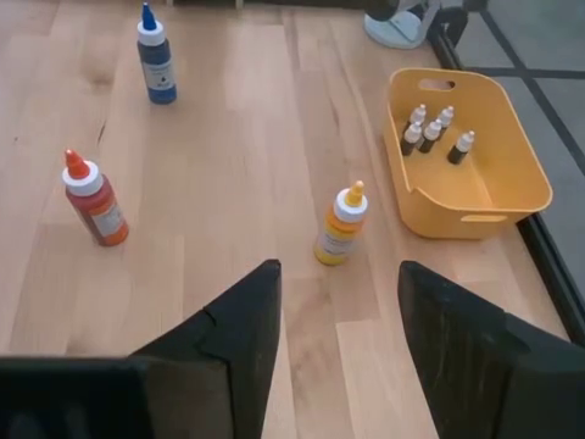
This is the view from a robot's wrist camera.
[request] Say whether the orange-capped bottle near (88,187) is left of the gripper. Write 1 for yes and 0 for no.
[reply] 1
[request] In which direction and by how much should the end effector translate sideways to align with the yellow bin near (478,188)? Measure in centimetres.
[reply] 20.6 cm right.
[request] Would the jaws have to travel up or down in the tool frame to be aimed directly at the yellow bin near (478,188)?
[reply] Down.
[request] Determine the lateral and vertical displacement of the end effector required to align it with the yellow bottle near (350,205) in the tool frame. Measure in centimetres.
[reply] 2.9 cm right and 5.3 cm down.
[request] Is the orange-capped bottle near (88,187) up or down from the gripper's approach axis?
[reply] Down.
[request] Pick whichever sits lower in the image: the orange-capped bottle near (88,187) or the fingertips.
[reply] The fingertips.
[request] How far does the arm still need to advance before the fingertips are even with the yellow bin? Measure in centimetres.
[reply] 37.3 cm.
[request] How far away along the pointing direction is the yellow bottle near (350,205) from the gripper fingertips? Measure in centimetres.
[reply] 22.0 cm.
